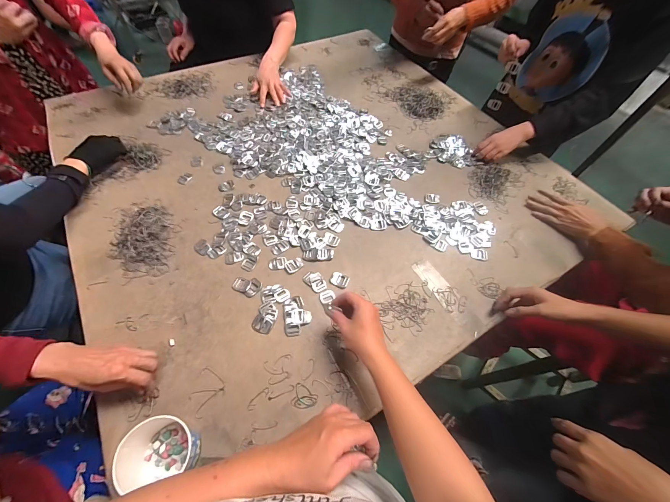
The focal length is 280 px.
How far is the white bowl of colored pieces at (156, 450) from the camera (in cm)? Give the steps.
Opposite edges: (111, 473), (200, 439)
Real size ≈ 13.9 cm
Size in the image = √((200 − 111)² + (473 − 439)²) = 95 px
Depth = focal length × real size / size in the image = 280 × 13.9 / 95 = 41.0 cm
